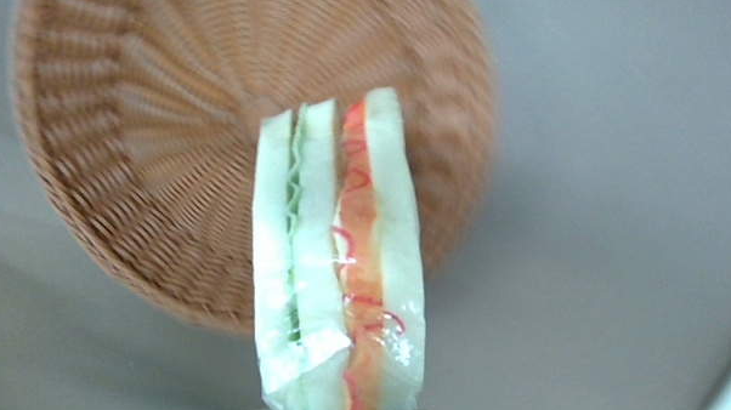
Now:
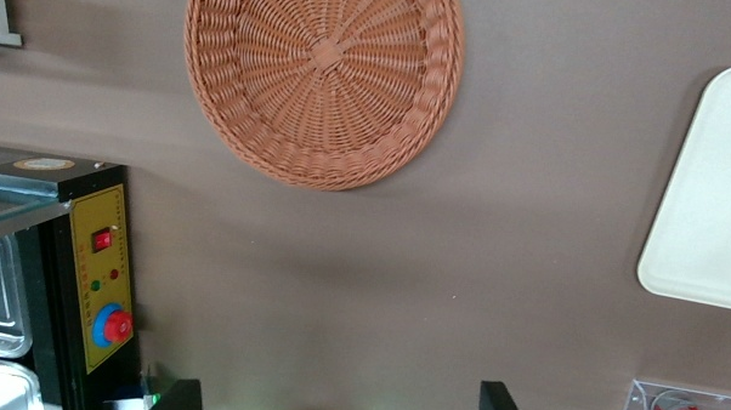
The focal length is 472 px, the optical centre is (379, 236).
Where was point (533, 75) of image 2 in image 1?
[578, 198]
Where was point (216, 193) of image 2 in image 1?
[78, 291]
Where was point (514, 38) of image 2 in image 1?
[559, 140]
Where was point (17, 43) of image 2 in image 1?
out of view
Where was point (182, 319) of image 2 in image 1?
out of view
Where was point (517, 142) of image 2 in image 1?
[538, 286]
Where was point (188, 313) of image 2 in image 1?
out of view
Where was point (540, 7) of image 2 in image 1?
[608, 102]
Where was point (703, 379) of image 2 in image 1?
out of view
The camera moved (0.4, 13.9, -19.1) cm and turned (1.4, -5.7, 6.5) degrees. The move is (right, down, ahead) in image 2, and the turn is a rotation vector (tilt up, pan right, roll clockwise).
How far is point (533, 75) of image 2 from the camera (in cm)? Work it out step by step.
In image 1: (578, 198)
Lens distortion: small
With the camera's turn undone = (578, 198) rotated by (-1.4, 5.7, -6.5) degrees = (630, 182)
Parallax in y = 182 - 75 = 107 px
Pixels from centre = 182 - 236 = -54 px
Depth = (focal length * move down - pixels from centre * move ahead) / parallax = (472 * 13.9 - (-54) * (-19.1)) / 107 = (6560.8 - 1031.4) / 107 = 5529.4 / 107 = 51.7 cm
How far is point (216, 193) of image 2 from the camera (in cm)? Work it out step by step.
In image 1: (78, 291)
Lens distortion: small
With the camera's turn undone = (78, 291) rotated by (-1.4, 5.7, -6.5) degrees = (147, 329)
Parallax in y = 329 - 193 = 136 px
Pixels from centre = 329 - 236 = 93 px
Depth = (focal length * move down - pixels from centre * move ahead) / parallax = (472 * 13.9 - 93 * (-19.1)) / 136 = (6560.8 - (-1776.3)) / 136 = 8337.1 / 136 = 61.3 cm
